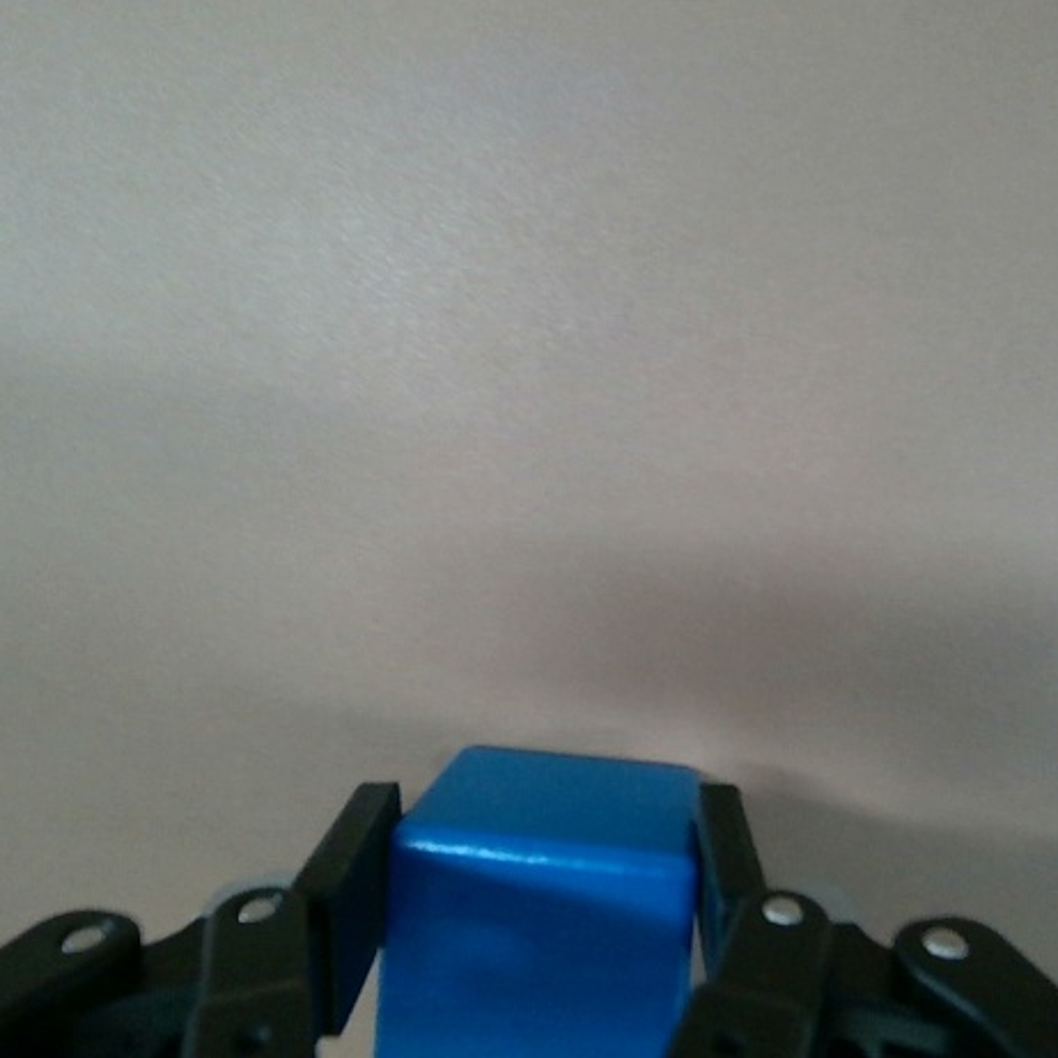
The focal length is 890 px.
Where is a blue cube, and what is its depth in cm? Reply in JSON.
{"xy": [538, 919], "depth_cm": 13.3}
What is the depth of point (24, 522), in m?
0.195
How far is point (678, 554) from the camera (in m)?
0.181
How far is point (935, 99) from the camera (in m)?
0.171
